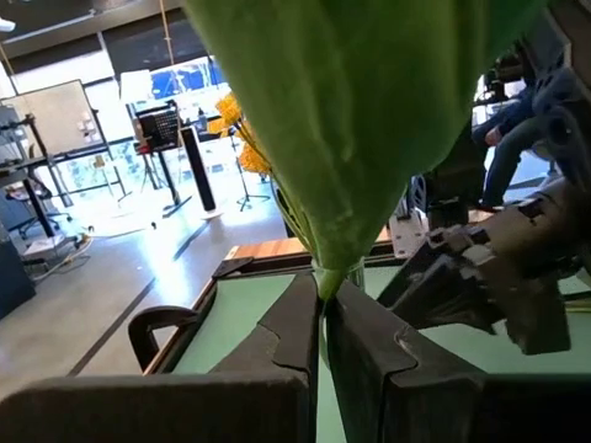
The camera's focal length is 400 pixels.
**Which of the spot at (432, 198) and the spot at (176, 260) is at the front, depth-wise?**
The nearer one is the spot at (432, 198).

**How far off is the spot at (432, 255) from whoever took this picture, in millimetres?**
Around 273 millimetres.

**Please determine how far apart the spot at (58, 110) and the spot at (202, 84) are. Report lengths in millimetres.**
I'd say 1507 millimetres.

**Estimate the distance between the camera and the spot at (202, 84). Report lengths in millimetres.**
Close to 3724 millimetres.

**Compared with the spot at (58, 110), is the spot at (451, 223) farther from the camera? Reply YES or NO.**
NO

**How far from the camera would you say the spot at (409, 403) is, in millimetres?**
51 millimetres or so.

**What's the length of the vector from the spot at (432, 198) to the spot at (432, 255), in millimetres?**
That's roughly 296 millimetres.

